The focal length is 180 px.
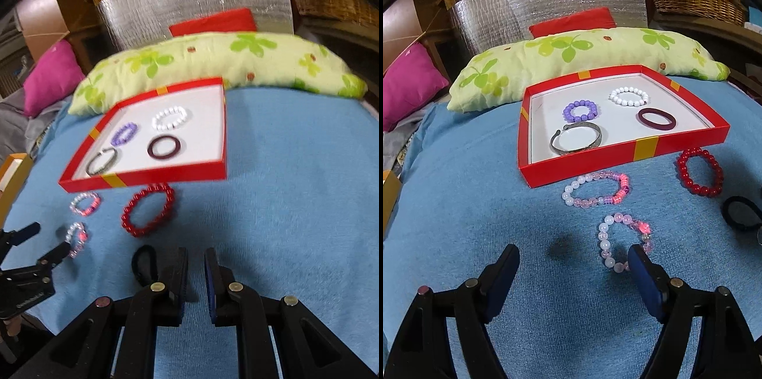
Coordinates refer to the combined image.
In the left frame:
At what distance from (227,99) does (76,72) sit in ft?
2.507

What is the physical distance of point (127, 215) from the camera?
0.624 ft

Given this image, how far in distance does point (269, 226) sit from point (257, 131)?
5.79 inches

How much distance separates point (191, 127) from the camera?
265mm

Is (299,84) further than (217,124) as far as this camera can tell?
Yes

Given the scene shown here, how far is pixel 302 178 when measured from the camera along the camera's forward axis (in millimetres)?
170

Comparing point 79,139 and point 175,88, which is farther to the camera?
point 79,139

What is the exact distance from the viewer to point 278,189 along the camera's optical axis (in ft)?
0.556

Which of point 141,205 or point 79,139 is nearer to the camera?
point 141,205

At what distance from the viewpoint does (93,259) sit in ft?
0.567

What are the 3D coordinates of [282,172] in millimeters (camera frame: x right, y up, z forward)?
(104, 21, 181)

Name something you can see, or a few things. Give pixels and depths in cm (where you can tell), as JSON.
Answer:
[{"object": "red bead bracelet", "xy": [149, 214]}, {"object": "metal ring", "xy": [144, 266]}, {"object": "red tray", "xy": [144, 178], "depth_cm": 20.3}]

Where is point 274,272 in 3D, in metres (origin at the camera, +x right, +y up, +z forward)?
(0.069, -0.066, 0.122)

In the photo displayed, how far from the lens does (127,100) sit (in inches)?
15.29

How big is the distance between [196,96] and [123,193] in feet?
0.811

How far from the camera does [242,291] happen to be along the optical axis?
68 millimetres

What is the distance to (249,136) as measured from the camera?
230 millimetres

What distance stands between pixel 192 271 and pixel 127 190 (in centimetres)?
13.3
